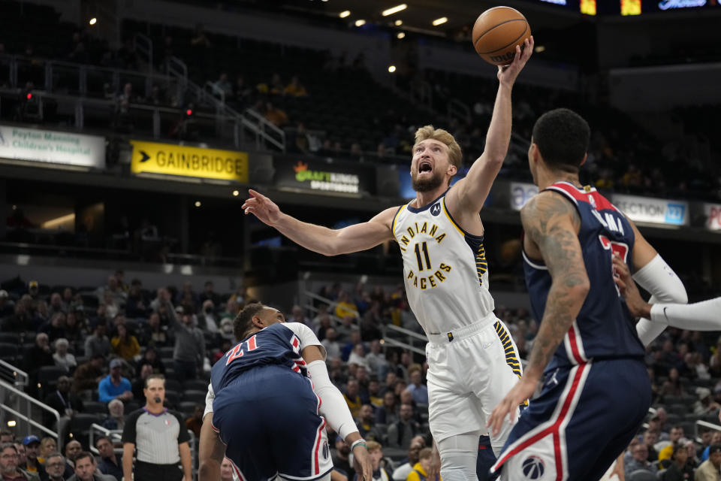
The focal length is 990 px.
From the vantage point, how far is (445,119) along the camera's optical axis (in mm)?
32938

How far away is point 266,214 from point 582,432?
9.81 ft

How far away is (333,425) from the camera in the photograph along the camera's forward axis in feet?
18.9

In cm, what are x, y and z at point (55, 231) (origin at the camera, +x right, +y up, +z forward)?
(-779, 24, 2519)

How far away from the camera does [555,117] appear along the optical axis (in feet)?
14.5

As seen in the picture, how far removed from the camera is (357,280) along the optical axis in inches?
1110

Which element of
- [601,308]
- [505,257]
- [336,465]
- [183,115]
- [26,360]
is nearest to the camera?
[601,308]

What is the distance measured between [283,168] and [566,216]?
70.8 ft

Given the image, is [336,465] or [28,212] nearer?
[336,465]

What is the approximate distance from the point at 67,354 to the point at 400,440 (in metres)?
5.44

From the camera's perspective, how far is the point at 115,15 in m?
29.8

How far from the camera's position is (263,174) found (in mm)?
25078

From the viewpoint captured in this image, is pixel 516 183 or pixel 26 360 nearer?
pixel 26 360

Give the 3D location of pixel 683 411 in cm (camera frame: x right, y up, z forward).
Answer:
(678, -358, 2067)

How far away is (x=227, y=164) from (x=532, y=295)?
20.8m

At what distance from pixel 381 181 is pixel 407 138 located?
2.71m

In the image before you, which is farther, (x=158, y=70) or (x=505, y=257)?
(x=505, y=257)

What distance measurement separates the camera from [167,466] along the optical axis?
10.6 meters

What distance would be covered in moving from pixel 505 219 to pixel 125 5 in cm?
1360

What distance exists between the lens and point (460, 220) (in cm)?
604

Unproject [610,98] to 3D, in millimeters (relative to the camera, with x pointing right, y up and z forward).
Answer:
(9948, 5669, 39250)

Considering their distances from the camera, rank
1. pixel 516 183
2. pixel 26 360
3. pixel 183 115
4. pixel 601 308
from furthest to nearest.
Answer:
1. pixel 516 183
2. pixel 183 115
3. pixel 26 360
4. pixel 601 308

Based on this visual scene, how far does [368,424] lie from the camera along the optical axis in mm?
15070
